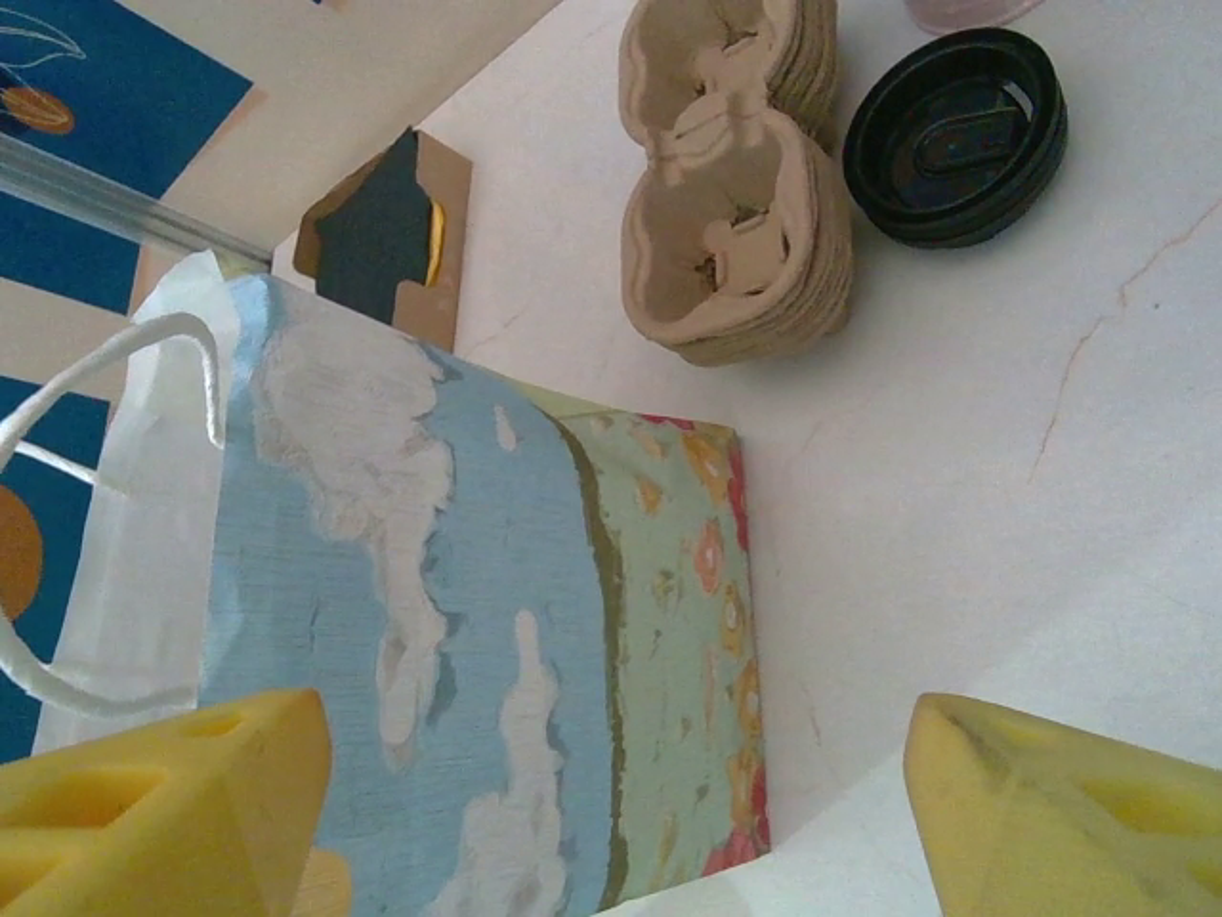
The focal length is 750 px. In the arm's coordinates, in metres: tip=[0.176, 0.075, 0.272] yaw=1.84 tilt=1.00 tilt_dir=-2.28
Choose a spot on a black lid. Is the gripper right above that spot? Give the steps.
Black lid: pixel (955, 134)
Going straight down, the gripper lands at: (1067, 705)
Offset right in the picture ~ 0.000 m
Offset up in the picture ~ 0.247 m
Picture right, in the arm's axes = (cos(yaw), sin(yaw)) = (cos(1.84), sin(1.84)) = (-0.266, 0.964)
Picture up, in the arm's axes = (-sin(yaw), cos(yaw)) = (-0.964, -0.266)
Move = offset right * picture right + offset up * picture up = 0.000 * (-0.266, 0.964) + 0.247 * (-0.964, -0.266) = (-0.238, -0.066) m
Target = tip + move = (0.176, 0.075) + (-0.238, -0.066) = (-0.062, 0.009) m
Length of the move = sqrt((-0.238)**2 + (-0.066)**2) = 0.247 m
Lined up (within 0.02 m)? 0.247 >= 0.02, so no
